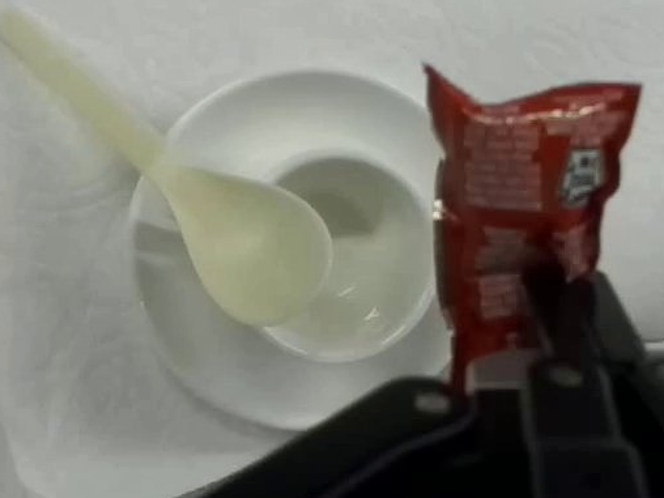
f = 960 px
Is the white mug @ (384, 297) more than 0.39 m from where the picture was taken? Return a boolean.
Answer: False
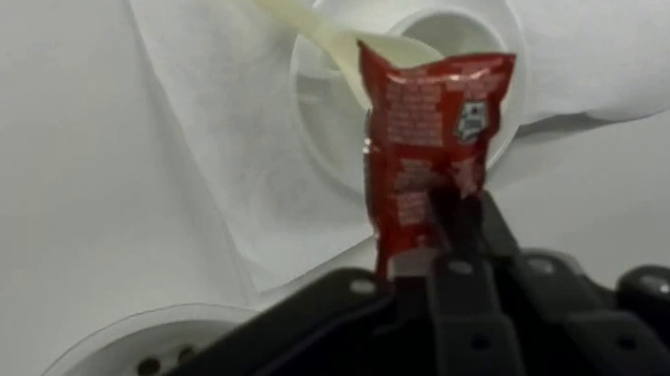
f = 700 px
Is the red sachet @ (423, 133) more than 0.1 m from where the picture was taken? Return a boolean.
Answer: True
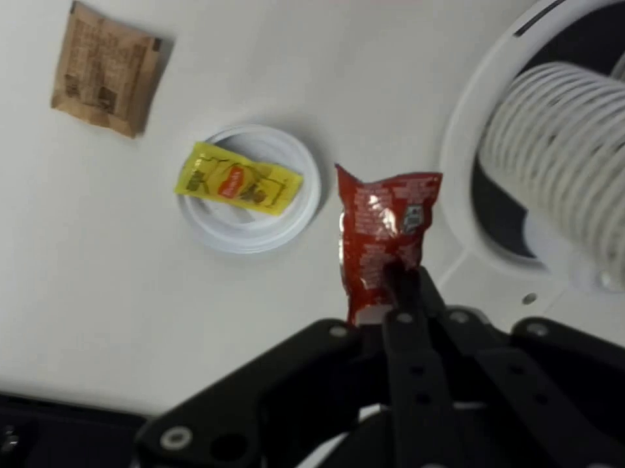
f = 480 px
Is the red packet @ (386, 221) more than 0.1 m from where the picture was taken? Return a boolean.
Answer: True
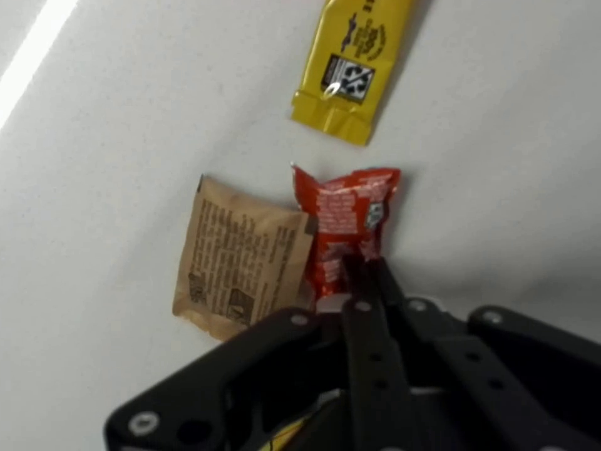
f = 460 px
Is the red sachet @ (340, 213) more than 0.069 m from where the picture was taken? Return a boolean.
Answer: True
